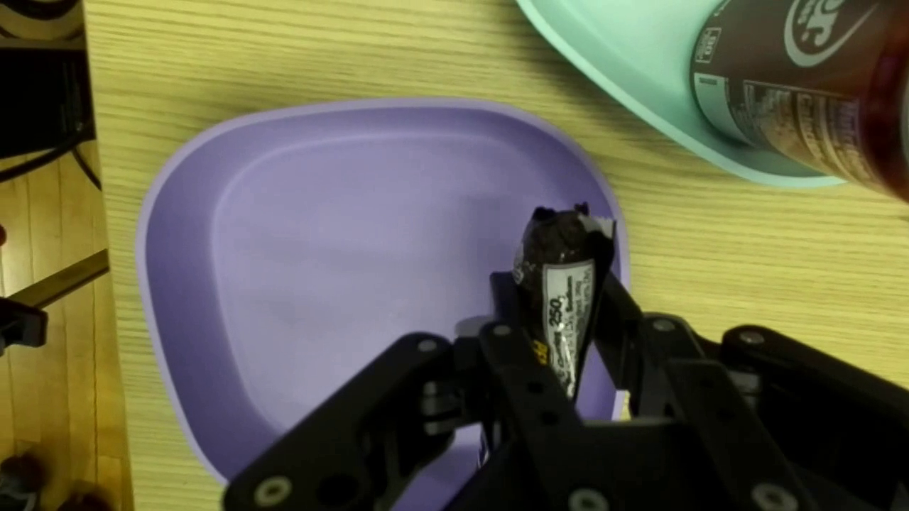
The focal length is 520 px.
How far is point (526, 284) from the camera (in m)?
0.153
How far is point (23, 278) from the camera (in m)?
1.050
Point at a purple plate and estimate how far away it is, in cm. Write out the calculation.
Position in the image: (336, 213)
Edges: (151, 337), (564, 135)
Size in pixels = sqrt((564 - 151)**2 + (337 - 135)**2) = 460 px
Real size ~ 17.2 cm
Distance = focal length * real size / size in pixels = 520 * 17.2 / 460 = 19.4 cm
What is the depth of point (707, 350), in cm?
12.9
